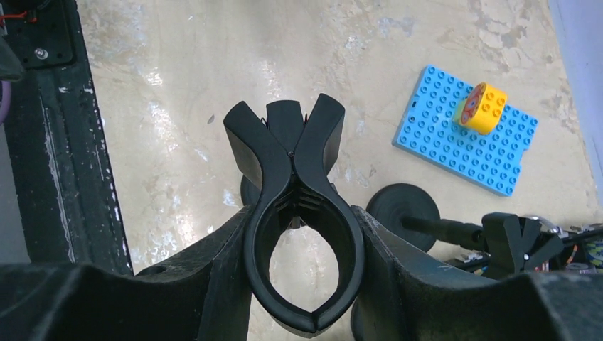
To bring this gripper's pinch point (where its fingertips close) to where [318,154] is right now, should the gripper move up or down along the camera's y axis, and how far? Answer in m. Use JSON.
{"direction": "up", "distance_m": 0.034}

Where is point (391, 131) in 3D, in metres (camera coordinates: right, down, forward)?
(0.124, -0.064, 0.454)

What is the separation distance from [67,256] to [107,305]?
45.3 cm

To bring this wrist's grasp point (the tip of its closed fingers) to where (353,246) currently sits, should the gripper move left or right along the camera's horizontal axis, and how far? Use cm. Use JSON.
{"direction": "right", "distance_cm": 1.8}

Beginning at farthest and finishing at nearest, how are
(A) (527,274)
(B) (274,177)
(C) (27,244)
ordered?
(C) (27,244), (B) (274,177), (A) (527,274)

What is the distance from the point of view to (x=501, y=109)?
0.391 metres

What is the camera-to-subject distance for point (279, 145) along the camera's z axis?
4.86 inches

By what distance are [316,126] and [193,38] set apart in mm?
380

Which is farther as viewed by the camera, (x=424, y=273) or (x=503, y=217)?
(x=503, y=217)

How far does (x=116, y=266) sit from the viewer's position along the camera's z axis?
1.300ft

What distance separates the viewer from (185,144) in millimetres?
419

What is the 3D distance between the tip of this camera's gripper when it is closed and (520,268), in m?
0.179

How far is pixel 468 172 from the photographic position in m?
0.442

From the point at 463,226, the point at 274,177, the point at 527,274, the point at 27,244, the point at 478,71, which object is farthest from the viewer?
the point at 478,71

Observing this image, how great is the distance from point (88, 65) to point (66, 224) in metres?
0.213

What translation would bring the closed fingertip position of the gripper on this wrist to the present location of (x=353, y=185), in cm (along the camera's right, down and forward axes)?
(6.7, -1.1, 29.4)

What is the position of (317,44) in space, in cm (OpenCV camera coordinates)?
(1.5, -19.0, 44.8)

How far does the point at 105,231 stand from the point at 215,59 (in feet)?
0.897

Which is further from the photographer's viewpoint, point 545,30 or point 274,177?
point 545,30

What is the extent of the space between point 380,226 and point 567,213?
0.532 metres

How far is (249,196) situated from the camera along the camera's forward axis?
41.8cm

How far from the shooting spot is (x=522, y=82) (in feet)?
1.587

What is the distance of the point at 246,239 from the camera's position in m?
0.106

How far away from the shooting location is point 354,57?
0.454 m

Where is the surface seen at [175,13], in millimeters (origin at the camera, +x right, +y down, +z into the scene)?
(-184, -225, 428)

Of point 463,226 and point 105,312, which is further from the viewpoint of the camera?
point 463,226

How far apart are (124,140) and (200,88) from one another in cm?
12.3
